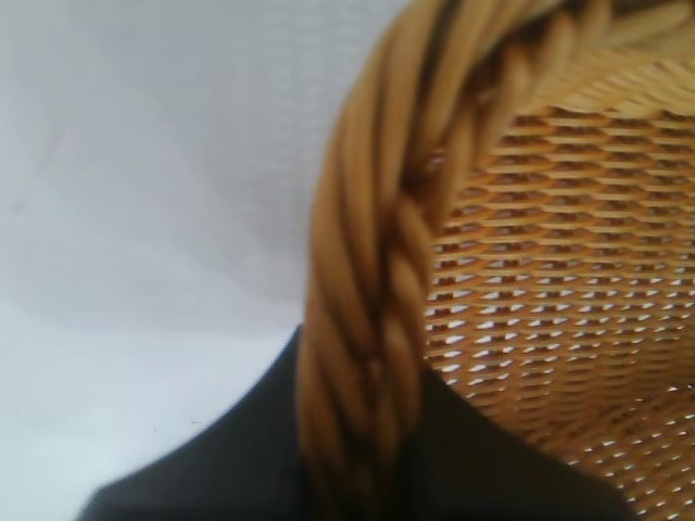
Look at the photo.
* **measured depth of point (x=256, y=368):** 9in
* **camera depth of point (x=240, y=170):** 8in
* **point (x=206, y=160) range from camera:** 8in
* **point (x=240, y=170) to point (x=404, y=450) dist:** 6in
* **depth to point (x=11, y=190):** 7in
